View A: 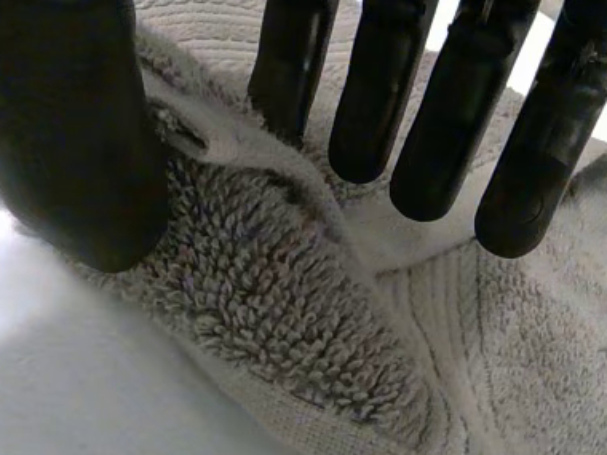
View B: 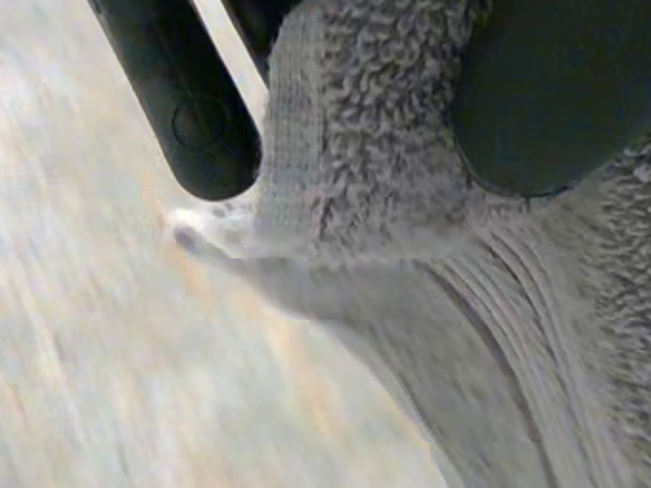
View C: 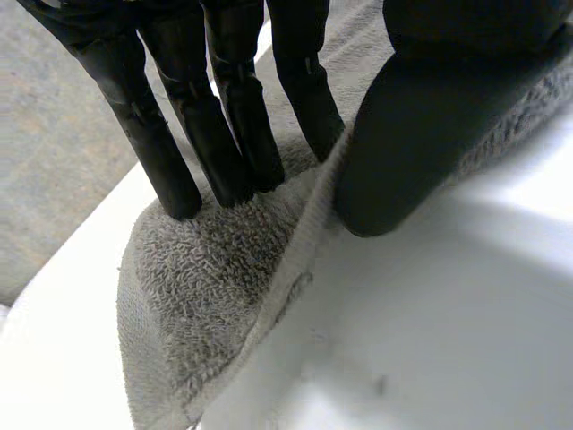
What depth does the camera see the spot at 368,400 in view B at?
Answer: It's 54 cm away.
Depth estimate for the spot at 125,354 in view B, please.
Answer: The depth is 58 cm.
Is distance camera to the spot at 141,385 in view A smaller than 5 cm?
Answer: no
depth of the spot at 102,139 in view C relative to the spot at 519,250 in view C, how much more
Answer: Around 43 cm deeper.
